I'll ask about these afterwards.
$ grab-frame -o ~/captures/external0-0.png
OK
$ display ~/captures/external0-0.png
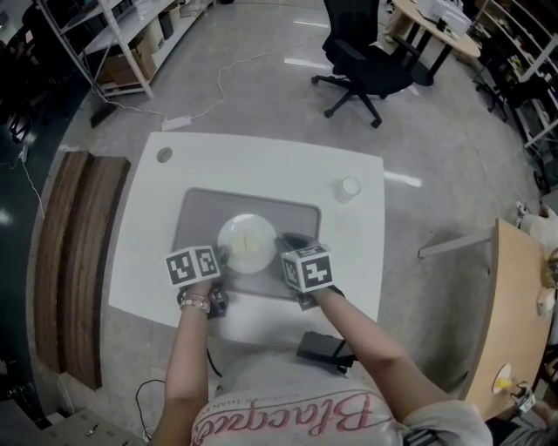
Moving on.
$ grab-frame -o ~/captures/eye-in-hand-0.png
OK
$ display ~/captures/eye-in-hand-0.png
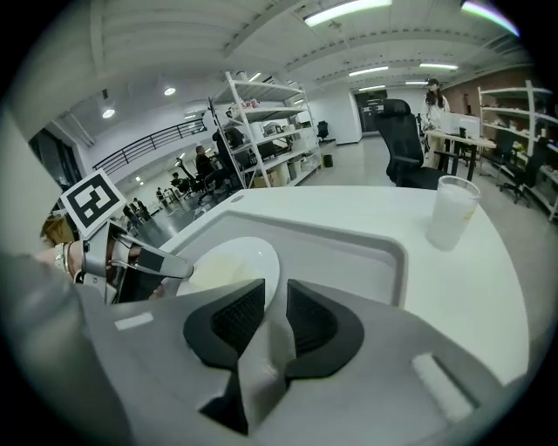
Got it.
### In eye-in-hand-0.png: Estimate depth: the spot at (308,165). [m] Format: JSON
{"answer_m": 2.25}

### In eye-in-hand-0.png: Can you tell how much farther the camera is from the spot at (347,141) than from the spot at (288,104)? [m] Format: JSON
{"answer_m": 1.83}

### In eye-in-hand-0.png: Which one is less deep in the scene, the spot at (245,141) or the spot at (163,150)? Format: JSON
{"answer": "spot at (245,141)"}

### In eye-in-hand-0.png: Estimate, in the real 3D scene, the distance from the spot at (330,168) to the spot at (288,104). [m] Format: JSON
{"answer_m": 1.61}

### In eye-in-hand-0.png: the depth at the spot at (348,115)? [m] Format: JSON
{"answer_m": 3.51}

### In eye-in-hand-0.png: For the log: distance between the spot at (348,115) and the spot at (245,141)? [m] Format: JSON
{"answer_m": 4.19}

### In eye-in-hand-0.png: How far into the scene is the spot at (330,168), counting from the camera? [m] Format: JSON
{"answer_m": 2.53}

